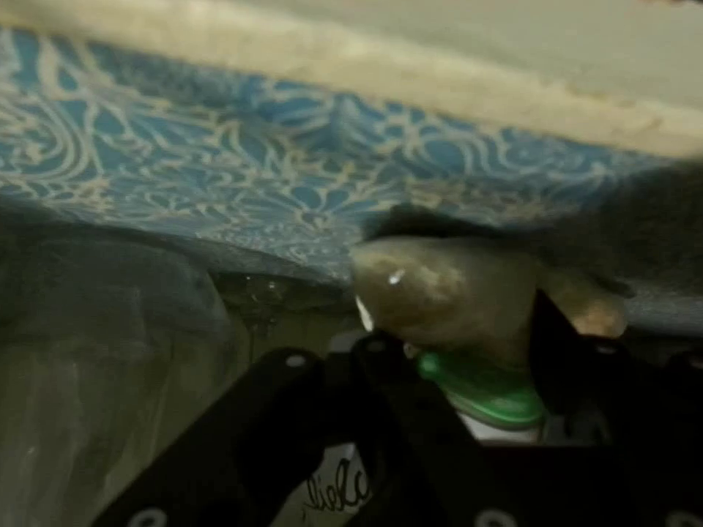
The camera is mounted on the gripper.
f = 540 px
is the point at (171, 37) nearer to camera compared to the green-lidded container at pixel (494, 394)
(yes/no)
Yes
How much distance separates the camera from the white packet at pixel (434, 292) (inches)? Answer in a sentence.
The picture puts the white packet at pixel (434, 292) at a depth of 5.3in.
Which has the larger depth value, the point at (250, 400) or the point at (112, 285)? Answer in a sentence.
Between the point at (250, 400) and the point at (112, 285), the one lying at greater depth is the point at (112, 285).
